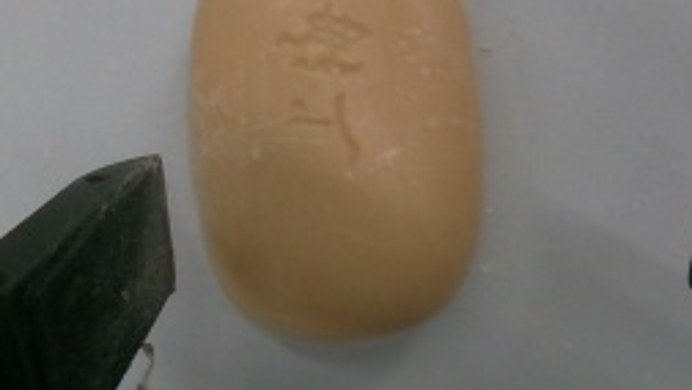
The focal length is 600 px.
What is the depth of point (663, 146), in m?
0.126
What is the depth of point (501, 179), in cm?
12.8
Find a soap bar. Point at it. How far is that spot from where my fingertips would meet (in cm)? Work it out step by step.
Where the fingertips would meet: pixel (430, 185), depth ≈ 11.2 cm
Soap bar: pixel (339, 116), depth ≈ 10.6 cm
Ahead = object depth − fingertip depth = 10.6 − 11.2 = -0.6 cm
Right of the fingertips ≈ -1.7 cm
Down from the fingertips ≈ -1.3 cm
Straight-line distance = √(ahead² + right² + down²) = √((-0.6)² + (-1.7)² + (-1.3)²) = 2.2 cm
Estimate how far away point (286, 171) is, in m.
0.106
